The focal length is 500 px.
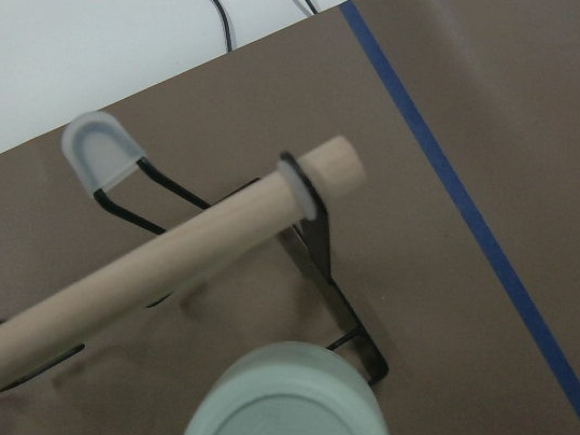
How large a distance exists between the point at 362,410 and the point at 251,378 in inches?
1.18

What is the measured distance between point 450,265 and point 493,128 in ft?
0.300

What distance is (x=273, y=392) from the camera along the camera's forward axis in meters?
0.132

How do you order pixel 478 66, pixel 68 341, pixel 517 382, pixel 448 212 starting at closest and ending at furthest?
pixel 68 341 < pixel 517 382 < pixel 448 212 < pixel 478 66

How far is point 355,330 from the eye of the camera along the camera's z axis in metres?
0.282

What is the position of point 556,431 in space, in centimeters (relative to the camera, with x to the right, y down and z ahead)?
(14.1, 11.3, 26.9)

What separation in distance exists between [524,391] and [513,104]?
0.557 feet

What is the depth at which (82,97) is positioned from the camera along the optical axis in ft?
1.496

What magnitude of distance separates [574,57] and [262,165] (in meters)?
0.211

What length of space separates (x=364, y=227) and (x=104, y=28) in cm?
33.9

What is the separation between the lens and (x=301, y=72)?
1.086 ft

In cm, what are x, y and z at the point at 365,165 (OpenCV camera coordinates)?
(4.7, -3.3, 31.2)

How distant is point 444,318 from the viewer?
0.940 feet

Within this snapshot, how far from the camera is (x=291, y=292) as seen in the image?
0.969 ft

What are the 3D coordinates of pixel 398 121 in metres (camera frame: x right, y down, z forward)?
(0.069, -0.061, 0.318)

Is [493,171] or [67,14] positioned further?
[67,14]

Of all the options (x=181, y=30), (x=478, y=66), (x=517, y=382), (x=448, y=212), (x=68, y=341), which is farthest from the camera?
(x=181, y=30)

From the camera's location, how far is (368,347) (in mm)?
284

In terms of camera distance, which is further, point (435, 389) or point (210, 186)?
point (210, 186)

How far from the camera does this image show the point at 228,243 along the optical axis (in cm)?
12.1

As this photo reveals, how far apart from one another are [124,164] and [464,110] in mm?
236

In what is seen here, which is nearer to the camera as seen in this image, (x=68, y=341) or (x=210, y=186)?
(x=68, y=341)

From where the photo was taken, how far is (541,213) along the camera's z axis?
0.298 m
